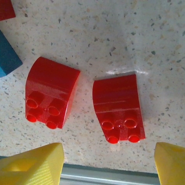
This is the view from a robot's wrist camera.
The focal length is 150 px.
Q: whats the distance gripper tips -> the red lego at pixel (118, 110)
In meters, please.
A: The gap is 0.026 meters.
